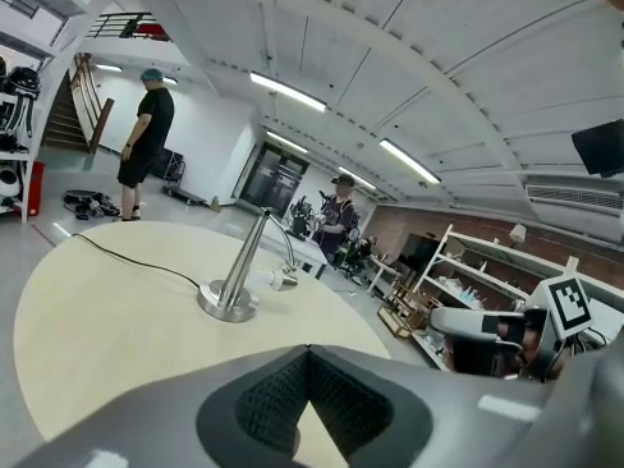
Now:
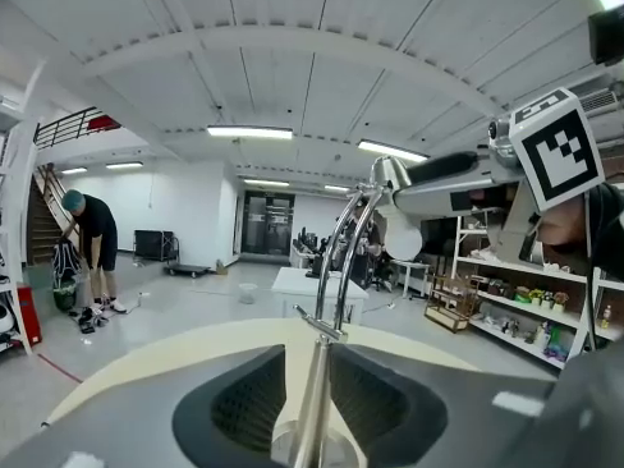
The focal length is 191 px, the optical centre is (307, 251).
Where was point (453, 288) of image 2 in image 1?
[410, 301]
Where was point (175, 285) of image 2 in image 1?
[169, 205]
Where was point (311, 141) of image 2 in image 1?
[341, 120]
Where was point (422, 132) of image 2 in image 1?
[442, 155]
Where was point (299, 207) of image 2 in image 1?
[309, 177]
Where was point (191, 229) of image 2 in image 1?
[200, 159]
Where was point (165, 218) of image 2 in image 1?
[180, 139]
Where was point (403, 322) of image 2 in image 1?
[355, 310]
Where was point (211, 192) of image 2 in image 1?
[232, 131]
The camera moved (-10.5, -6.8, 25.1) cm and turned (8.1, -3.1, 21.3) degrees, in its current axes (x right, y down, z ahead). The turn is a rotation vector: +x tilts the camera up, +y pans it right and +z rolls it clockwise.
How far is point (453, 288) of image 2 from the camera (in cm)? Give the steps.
Same point in image 1: (410, 301)
Lens distortion: too large to triangulate
Depth ≈ 278.9 cm
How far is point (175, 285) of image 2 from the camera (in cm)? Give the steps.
Same point in image 1: (169, 205)
Lens distortion: too large to triangulate
Depth ≈ 319.3 cm
